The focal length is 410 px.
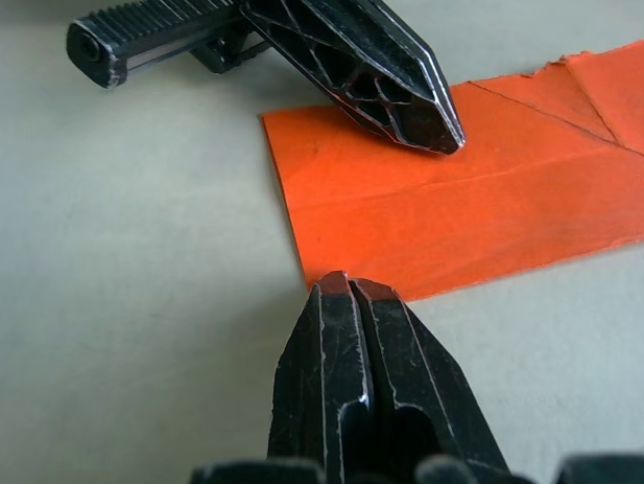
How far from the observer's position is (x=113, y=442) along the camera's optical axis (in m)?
0.086

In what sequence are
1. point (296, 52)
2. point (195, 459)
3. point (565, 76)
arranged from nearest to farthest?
1. point (195, 459)
2. point (296, 52)
3. point (565, 76)

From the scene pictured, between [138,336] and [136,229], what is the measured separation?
30mm

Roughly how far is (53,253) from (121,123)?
0.154 feet

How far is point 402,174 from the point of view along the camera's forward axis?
12.5cm

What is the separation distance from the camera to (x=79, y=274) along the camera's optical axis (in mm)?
104

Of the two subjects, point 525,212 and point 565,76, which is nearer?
point 525,212

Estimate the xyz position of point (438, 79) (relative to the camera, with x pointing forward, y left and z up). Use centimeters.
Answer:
(11.6, -3.4, 4.6)

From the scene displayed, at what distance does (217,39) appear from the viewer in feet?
0.405

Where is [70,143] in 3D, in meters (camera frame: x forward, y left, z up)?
(0.122, 0.076, 0.030)

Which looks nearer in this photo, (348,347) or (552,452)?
(348,347)

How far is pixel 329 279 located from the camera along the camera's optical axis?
9.2 cm

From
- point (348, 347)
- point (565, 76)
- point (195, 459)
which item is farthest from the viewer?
point (565, 76)

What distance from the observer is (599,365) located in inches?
3.97

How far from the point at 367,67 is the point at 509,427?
9.7 cm

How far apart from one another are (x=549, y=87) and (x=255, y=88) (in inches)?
4.12

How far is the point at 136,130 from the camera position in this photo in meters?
0.128

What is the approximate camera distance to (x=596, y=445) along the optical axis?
92 mm

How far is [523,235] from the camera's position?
116mm

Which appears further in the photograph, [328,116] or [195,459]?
[328,116]

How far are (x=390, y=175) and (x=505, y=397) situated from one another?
0.223 ft

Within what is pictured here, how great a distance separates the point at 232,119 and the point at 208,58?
0.020m

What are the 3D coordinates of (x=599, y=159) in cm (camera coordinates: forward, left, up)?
(12.8, -8.9, 2.6)
